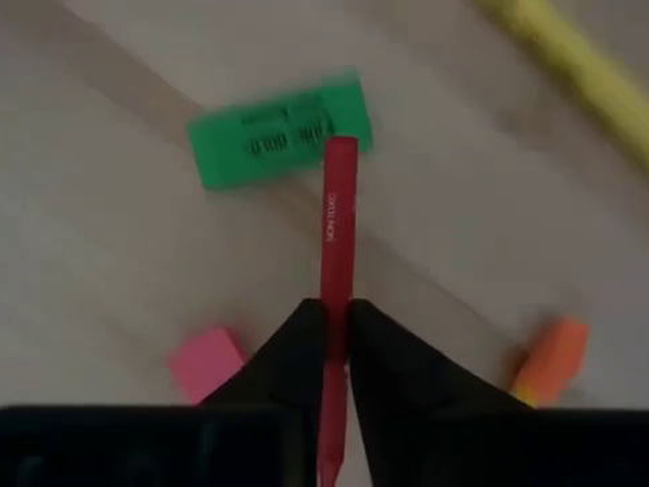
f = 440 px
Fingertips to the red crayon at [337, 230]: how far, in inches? 0.9 in
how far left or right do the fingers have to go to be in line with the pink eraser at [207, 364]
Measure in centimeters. 3.7 cm to the left
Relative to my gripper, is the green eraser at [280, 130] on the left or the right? left
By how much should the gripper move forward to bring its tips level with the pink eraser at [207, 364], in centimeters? 0.6 cm
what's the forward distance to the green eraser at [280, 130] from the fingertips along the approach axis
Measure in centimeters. 2.6 cm
